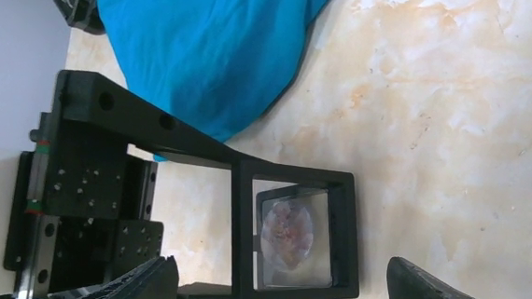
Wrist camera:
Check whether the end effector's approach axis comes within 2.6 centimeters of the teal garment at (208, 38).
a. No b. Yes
a
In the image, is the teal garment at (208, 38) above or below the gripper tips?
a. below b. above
b
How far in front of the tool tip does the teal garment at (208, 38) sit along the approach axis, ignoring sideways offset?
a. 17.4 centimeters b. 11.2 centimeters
a
